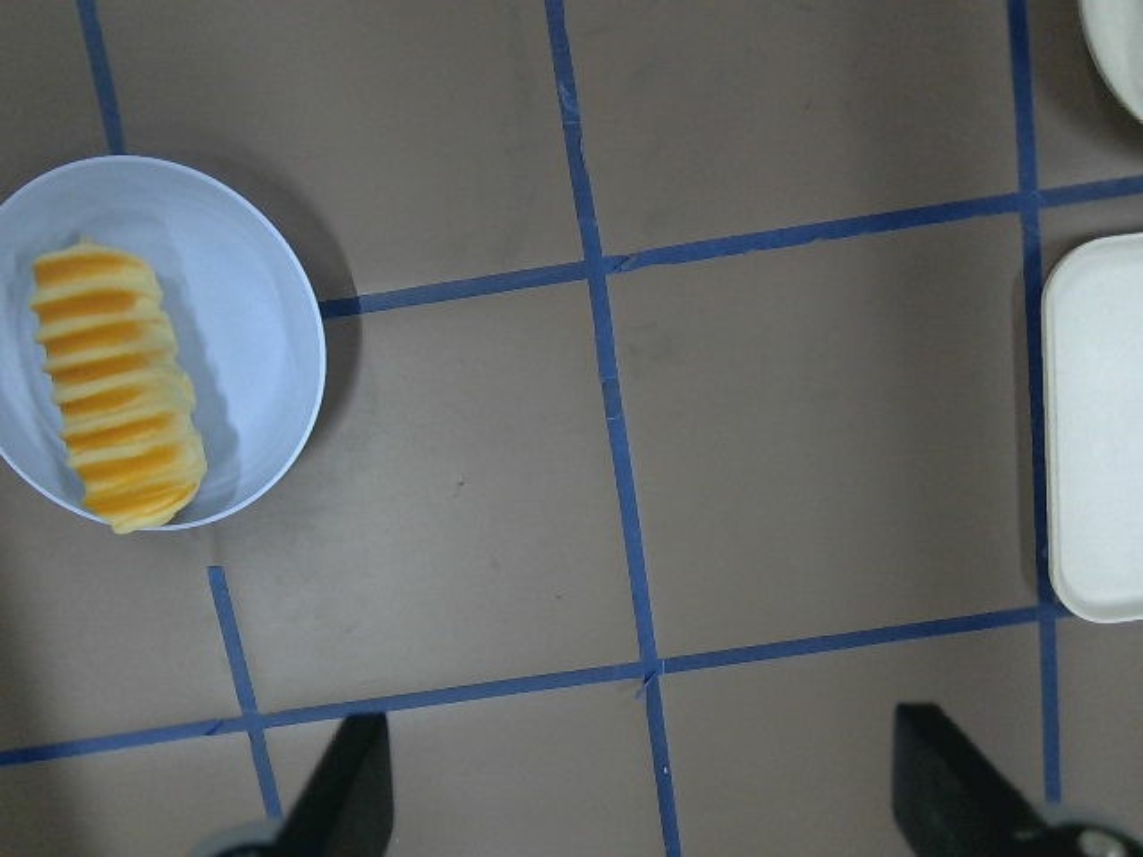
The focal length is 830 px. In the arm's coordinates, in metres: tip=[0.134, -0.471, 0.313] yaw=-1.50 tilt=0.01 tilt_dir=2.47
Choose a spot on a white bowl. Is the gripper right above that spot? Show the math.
White bowl: at (240, 304)
Spot straight below the gripper: (603, 461)
Offset right in the picture ≈ -0.200 m
Offset up in the picture ≈ 0.094 m
Picture right, in the arm's axes = (cos(yaw), sin(yaw)) = (cos(-1.50), sin(-1.50)) = (0.071, -0.997)
Picture up, in the arm's axes = (-sin(yaw), cos(yaw)) = (0.997, 0.071)
Move = offset right * picture right + offset up * picture up = -0.200 * (0.071, -0.997) + 0.094 * (0.997, 0.071) = (0.080, 0.206) m
New position = tip + move = (0.134, -0.471) + (0.080, 0.206) = (0.214, -0.265) m
Length of the move = sqrt(0.080^2 + 0.206^2) = 0.221 m
Lined up (within 0.02 m)? 0.221 >= 0.02, so no
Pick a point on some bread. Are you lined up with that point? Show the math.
Bread: at (125, 397)
Spot straight below the gripper: (603, 461)
Offset right in the picture ≈ -0.245 m
Offset up in the picture ≈ 0.046 m
Picture right, in the arm's axes = (cos(yaw), sin(yaw)) = (cos(-1.50), sin(-1.50)) = (0.071, -0.997)
Picture up, in the arm's axes = (-sin(yaw), cos(yaw)) = (0.997, 0.071)
Move = offset right * picture right + offset up * picture up = -0.245 * (0.071, -0.997) + 0.046 * (0.997, 0.071) = (0.028, 0.248) m
New position = tip + move = (0.134, -0.471) + (0.028, 0.248) = (0.162, -0.223) m
Length of the move = sqrt(0.028^2 + 0.248^2) = 0.250 m
Lined up (within 0.02 m)? 0.250 >= 0.02, so no
